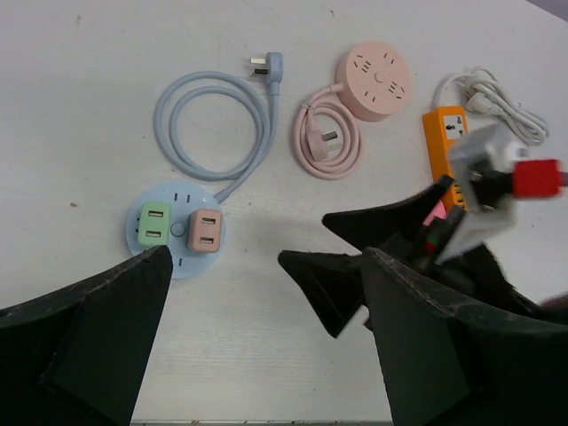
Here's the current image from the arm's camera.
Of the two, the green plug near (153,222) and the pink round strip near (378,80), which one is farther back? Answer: the pink round strip
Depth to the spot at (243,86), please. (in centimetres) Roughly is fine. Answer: about 42 centimetres
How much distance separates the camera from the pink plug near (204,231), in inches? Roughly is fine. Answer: about 13 inches
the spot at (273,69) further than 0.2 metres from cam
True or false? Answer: true
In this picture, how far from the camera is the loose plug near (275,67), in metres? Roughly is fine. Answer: about 0.41 metres
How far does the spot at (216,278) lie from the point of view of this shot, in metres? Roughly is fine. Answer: about 0.39 metres
